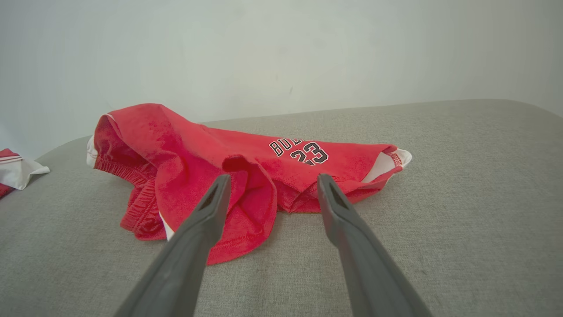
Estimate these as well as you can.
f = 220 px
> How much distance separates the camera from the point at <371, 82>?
approximately 50.5 cm
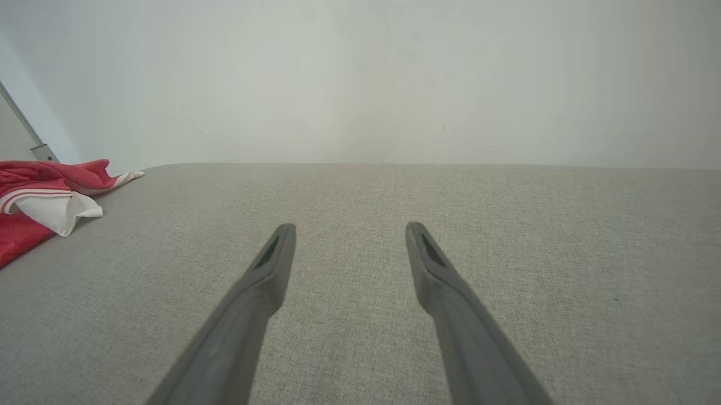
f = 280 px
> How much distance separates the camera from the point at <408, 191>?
approximately 28.3 cm
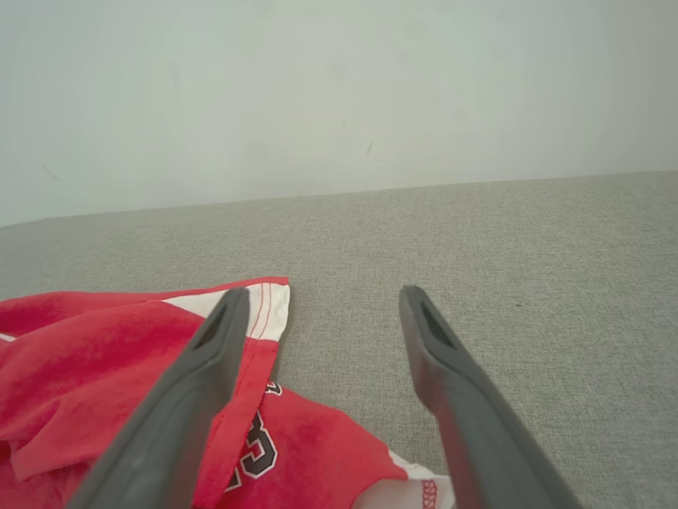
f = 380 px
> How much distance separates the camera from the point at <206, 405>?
approximately 7.6 cm
